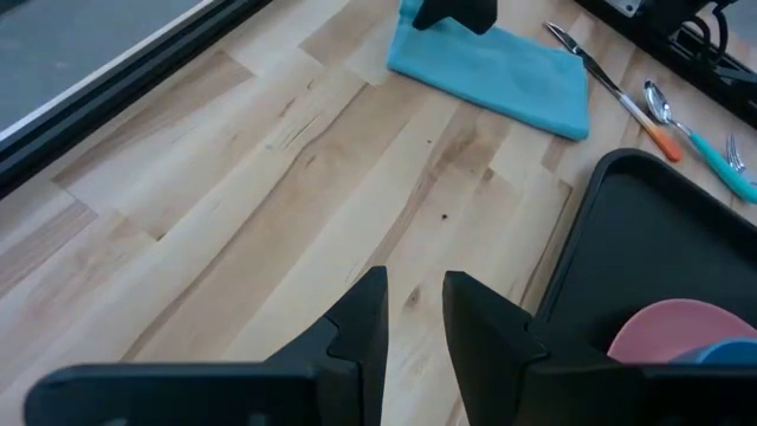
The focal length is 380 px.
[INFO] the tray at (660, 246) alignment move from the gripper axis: right: 28.0 cm, then down: 10.8 cm
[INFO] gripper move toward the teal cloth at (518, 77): right: 14.3 cm, then up: 5.8 cm, then forward: 36.3 cm
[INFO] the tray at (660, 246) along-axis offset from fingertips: 26.7 cm
